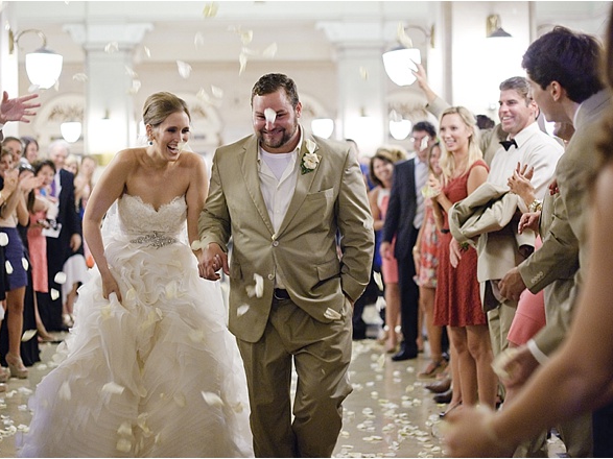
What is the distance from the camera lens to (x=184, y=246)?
15.3ft

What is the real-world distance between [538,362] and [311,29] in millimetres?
17950

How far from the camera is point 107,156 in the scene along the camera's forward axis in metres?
15.0

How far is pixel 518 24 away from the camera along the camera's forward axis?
8.09 m

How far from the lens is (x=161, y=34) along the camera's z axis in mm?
19220

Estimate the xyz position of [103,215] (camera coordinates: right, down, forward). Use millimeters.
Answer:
(-995, -69, 4590)

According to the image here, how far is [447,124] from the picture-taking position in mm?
5207

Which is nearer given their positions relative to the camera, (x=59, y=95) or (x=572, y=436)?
(x=572, y=436)

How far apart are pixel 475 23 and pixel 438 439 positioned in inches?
177

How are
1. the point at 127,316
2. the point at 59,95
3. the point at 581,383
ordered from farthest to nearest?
the point at 59,95 > the point at 127,316 > the point at 581,383

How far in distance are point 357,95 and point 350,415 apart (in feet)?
39.5

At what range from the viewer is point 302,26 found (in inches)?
756

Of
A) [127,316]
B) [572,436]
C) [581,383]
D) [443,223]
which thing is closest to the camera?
[581,383]

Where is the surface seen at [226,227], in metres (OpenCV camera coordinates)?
(-0.36, -0.01, 4.17)

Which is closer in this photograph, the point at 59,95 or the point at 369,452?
the point at 369,452

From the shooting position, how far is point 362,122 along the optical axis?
16828 mm

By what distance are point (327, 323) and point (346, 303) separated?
0.14 metres

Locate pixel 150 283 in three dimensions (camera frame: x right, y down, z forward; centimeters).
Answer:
(-75, 26, 453)

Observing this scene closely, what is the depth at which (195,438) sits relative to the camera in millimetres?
4293

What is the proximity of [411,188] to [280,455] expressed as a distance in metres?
3.72

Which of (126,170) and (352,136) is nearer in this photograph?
(126,170)

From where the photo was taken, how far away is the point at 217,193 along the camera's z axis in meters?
4.16

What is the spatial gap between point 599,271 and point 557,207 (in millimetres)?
1721
